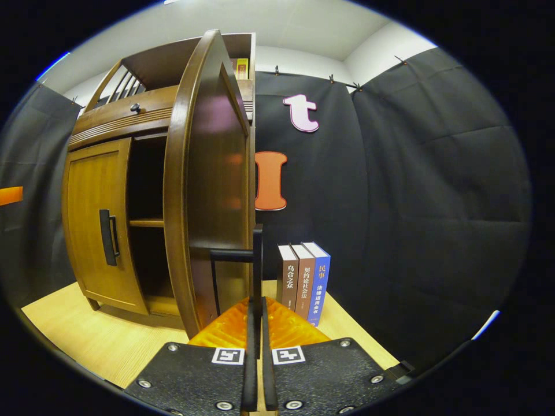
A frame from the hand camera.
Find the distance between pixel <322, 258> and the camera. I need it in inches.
18
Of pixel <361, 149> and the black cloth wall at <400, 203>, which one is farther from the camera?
pixel <361, 149>
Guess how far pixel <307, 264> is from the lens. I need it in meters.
0.45
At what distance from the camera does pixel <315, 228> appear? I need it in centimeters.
94
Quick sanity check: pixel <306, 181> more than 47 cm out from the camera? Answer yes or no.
yes
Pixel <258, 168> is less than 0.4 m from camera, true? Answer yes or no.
no
